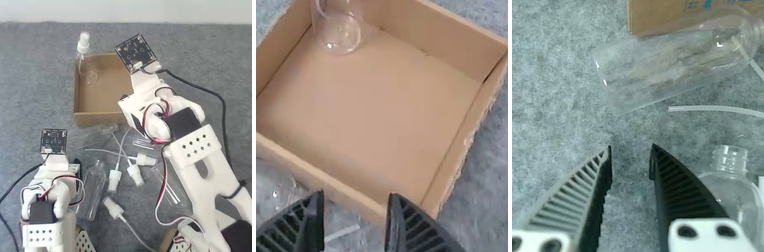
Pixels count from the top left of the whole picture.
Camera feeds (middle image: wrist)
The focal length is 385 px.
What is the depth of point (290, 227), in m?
0.115
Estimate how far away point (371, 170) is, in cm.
30.0
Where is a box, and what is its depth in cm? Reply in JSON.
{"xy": [371, 108], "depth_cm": 32.1}
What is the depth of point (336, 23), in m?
0.321
